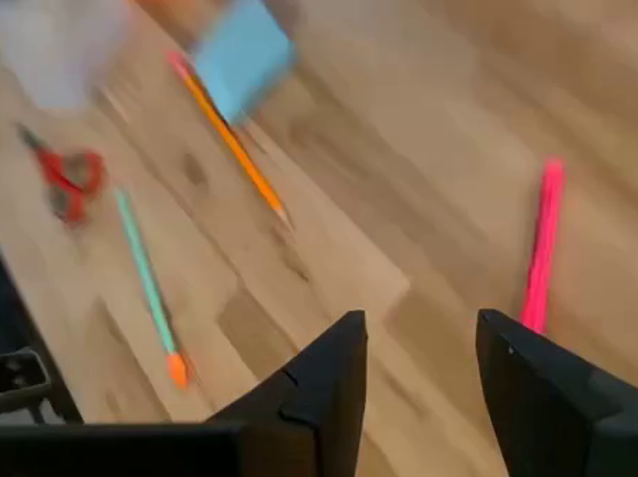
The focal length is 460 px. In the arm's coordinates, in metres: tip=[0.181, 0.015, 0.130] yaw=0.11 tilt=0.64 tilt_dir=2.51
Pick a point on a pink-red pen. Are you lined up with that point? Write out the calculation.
Pink-red pen: pixel (540, 242)
Spot straight below the gripper: (541, 300)
Offset right in the image ≈ -0.001 m
Offset up in the image ≈ 0.030 m
Image right, in the arm's axes = (cos(yaw), sin(yaw)) = (cos(0.11), sin(0.11)) = (0.994, 0.110)
Image up, in the arm's axes = (-sin(yaw), cos(yaw)) = (-0.110, 0.994)
Move = offset right * image right + offset up * image up = -0.001 * (0.994, 0.110) + 0.030 * (-0.110, 0.994) = (-0.004, 0.030) m
Goal = tip + move = (0.181, 0.015) + (-0.004, 0.030) = (0.177, 0.045) m
Length of the move = sqrt((-0.004)^2 + 0.030^2) = 0.030 m
Lined up (within 0.02 m)? 0.030 >= 0.02, so no
